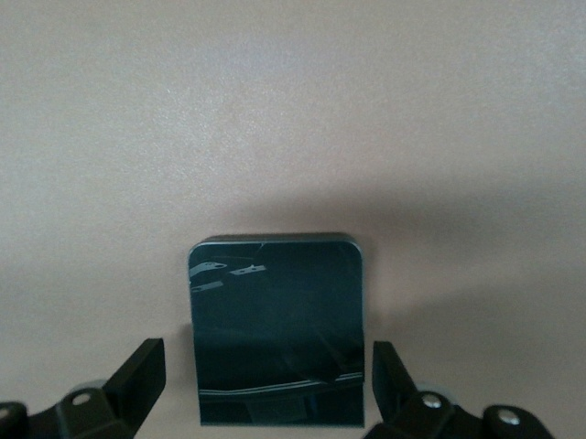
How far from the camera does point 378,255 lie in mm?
158

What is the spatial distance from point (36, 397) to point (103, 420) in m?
0.117

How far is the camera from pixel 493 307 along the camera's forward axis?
15.6 centimetres

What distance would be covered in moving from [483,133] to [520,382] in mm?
113

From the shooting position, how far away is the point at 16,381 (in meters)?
0.177

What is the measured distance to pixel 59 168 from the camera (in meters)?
0.164

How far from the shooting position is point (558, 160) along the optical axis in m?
0.148

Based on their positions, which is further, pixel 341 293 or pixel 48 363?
pixel 48 363

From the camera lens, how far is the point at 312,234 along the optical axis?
15.6cm

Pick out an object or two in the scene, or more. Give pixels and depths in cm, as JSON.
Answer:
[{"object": "phone", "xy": [276, 329], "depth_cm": 14.7}]

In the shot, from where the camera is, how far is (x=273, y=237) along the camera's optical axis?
14.9 cm

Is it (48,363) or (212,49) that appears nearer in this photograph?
(212,49)

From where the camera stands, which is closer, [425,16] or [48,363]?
[425,16]

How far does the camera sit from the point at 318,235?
154 millimetres

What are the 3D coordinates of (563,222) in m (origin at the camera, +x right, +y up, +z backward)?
(0.115, -0.001, -0.150)

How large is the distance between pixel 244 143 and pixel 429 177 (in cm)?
8.2

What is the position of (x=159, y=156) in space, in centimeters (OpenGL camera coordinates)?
(-6.1, 2.9, -16.0)

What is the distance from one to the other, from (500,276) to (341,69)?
0.114m
